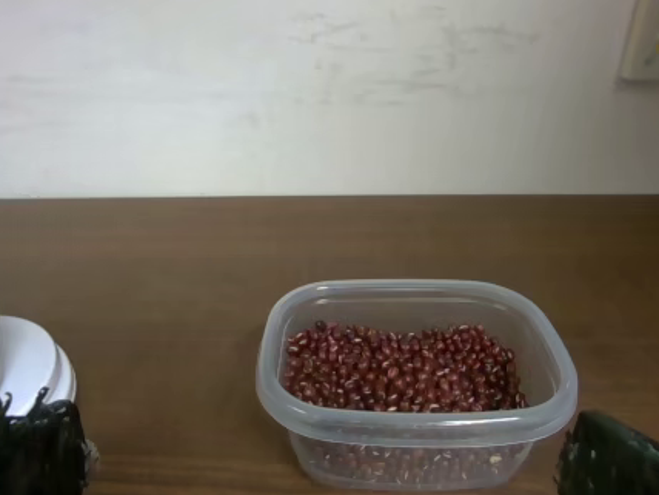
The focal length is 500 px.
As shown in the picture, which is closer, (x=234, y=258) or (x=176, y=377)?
(x=176, y=377)

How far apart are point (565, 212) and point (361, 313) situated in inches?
14.71

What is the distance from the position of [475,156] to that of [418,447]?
450 millimetres

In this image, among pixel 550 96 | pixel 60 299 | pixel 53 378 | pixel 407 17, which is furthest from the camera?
pixel 550 96

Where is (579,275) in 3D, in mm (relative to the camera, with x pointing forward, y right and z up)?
(462, 233, -26)

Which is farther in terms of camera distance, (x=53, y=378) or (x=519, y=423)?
(x=53, y=378)

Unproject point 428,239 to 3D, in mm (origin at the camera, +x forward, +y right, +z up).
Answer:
(527, 105, 8)

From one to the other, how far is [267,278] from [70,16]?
0.364 metres

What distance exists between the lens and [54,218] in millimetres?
585

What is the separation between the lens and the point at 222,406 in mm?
329

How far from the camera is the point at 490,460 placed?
249 millimetres

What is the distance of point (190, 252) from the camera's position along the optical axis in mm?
510

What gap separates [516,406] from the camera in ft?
0.907

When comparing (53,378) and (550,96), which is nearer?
(53,378)

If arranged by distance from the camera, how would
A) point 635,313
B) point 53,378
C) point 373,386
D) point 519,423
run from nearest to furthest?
point 519,423 → point 373,386 → point 53,378 → point 635,313

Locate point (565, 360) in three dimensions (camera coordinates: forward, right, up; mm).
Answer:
(254, 121, -58)

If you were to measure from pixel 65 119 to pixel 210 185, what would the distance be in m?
0.183

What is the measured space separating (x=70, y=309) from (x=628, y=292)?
48.6cm

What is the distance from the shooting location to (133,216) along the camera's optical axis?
0.587m

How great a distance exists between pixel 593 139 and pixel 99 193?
0.611 m

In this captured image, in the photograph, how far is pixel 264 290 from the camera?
44.6 cm

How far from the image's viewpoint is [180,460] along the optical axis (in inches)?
11.51

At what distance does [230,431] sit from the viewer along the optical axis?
31.1 centimetres
